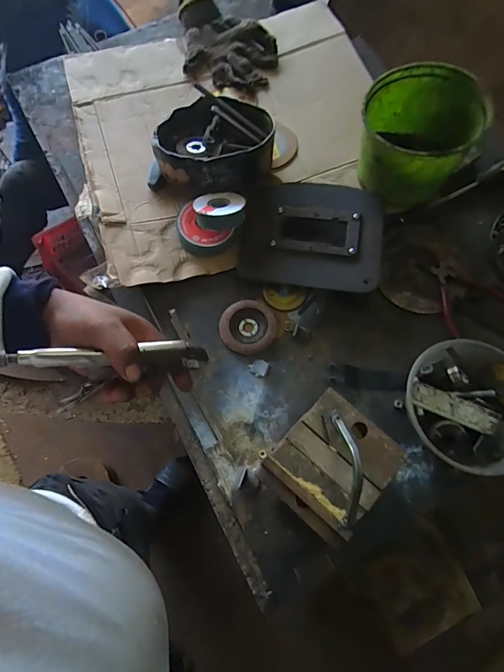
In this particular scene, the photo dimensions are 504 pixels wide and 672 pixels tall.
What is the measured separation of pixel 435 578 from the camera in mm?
1139

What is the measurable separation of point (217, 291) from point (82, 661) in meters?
0.47

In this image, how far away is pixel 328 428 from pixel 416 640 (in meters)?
1.03

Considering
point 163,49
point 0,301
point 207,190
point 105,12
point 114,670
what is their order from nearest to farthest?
point 114,670, point 0,301, point 207,190, point 163,49, point 105,12

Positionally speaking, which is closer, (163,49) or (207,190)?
(207,190)

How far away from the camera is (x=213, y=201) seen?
58.2cm

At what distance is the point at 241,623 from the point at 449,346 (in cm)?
120.2

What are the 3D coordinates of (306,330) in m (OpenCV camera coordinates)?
(0.084, -0.009, 0.594)

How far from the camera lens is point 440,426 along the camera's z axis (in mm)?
498

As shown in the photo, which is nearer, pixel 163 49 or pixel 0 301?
pixel 0 301

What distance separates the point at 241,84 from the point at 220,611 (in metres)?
1.50

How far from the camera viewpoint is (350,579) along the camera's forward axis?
1.20m

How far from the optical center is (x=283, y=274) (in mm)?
592

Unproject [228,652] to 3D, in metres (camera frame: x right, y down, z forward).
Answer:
(-0.074, 0.997, 1.185)

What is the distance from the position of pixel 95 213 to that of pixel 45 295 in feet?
1.05

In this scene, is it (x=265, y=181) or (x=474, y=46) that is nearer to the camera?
(x=265, y=181)

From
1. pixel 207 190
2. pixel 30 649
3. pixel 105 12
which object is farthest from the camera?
pixel 105 12

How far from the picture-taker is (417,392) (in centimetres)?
52.1

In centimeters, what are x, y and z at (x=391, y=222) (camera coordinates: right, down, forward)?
(23.6, -19.3, 66.6)

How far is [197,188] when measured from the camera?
1.973 ft

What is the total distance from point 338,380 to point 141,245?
0.36m

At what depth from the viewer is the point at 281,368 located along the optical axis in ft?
1.87

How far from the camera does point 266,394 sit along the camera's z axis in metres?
0.55
